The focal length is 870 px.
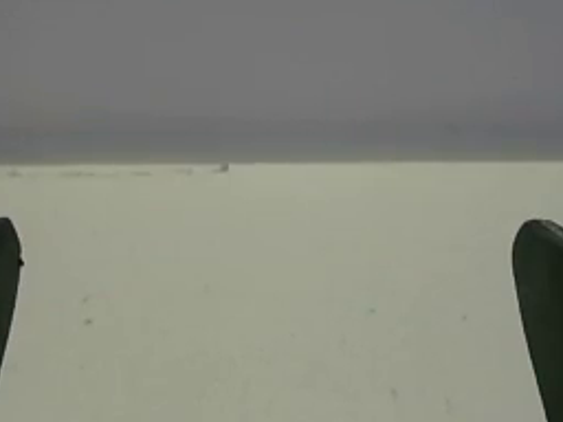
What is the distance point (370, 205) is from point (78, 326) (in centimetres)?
28.9

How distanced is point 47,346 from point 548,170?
0.489 metres

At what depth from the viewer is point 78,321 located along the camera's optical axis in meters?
0.766

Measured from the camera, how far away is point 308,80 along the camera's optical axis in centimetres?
85.9

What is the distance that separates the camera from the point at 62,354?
74.3 cm

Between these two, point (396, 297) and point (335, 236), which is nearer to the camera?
point (396, 297)

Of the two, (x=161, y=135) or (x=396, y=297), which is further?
(x=161, y=135)

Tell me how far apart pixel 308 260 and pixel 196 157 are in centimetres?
21.2

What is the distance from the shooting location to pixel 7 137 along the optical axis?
0.966 metres

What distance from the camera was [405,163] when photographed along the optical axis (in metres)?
0.861

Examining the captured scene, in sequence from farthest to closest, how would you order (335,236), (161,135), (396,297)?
(161,135), (335,236), (396,297)

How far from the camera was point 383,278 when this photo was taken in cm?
76.0

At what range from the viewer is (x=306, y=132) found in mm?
906

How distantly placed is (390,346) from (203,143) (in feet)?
1.101

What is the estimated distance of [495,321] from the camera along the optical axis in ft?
2.339

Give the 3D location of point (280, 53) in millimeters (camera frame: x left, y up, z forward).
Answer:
(1, 155, 841)

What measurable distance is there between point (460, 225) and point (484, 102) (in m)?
0.137

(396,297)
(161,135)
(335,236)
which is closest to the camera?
(396,297)

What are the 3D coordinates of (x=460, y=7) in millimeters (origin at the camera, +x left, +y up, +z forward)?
(-164, 186, 780)

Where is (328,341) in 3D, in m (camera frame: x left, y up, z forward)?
(-0.039, -0.106, 0.720)

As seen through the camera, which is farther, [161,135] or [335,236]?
[161,135]

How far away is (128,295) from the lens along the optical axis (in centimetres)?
78.3

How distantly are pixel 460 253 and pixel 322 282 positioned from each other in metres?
0.125
